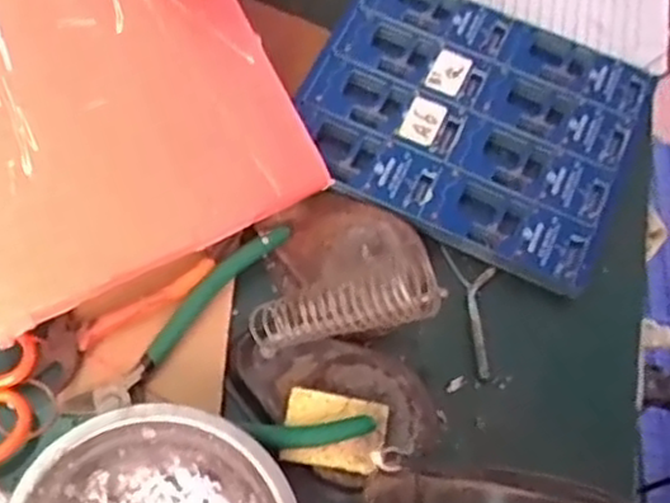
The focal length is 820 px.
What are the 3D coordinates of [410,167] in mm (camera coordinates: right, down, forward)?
(43, -48, 471)

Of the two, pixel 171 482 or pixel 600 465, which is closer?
pixel 171 482

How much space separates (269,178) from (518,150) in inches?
6.23

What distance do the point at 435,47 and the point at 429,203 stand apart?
11.2cm

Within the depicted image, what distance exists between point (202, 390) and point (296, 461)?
0.061 metres

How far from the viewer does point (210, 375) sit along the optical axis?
412mm

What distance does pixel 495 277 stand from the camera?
18.04 inches

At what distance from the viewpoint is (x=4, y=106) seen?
0.397 metres

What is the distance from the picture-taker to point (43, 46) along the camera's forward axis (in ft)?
1.347

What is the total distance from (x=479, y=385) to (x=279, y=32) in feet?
0.813

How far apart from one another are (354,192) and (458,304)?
0.084 m

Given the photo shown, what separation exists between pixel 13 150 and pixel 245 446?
0.182 meters

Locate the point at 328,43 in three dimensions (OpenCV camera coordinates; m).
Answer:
(-0.005, -0.127, 0.505)

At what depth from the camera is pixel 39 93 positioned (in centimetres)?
40.3

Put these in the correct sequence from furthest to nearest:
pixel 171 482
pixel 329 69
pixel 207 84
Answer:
pixel 329 69
pixel 207 84
pixel 171 482

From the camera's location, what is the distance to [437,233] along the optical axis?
45.8cm

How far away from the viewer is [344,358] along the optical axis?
41.5 centimetres

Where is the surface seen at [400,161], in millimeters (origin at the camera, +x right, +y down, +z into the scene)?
(37, -51, 472)

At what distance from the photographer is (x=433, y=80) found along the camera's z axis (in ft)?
1.645

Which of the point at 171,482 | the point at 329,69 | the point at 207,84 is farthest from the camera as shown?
the point at 329,69

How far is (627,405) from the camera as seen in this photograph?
0.445 m

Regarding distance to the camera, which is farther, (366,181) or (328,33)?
(328,33)
